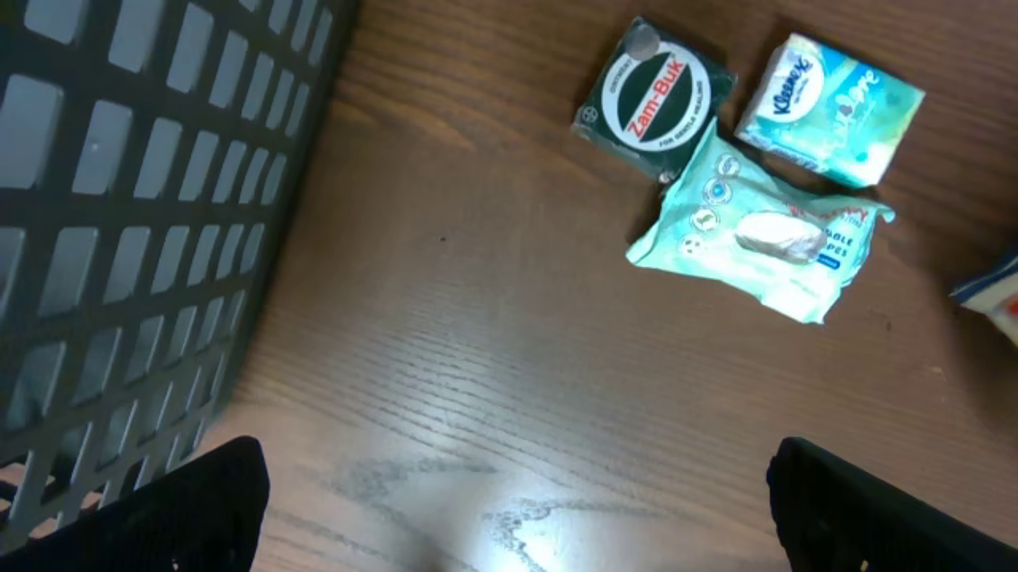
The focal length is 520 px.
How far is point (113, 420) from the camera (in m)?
0.189
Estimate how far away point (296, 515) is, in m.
0.325
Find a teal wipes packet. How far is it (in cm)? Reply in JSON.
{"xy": [765, 237], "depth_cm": 27.1}
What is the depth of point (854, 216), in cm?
26.2
